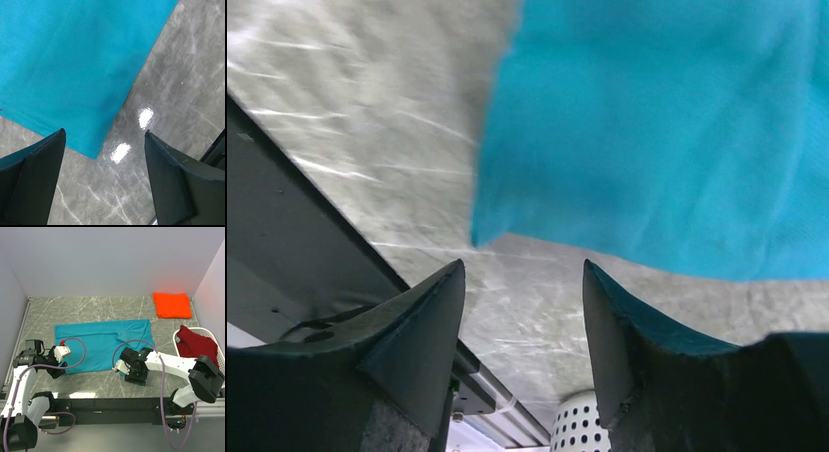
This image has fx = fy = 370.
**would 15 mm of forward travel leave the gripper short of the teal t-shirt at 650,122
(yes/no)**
Yes

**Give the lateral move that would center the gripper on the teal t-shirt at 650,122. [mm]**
45 mm right

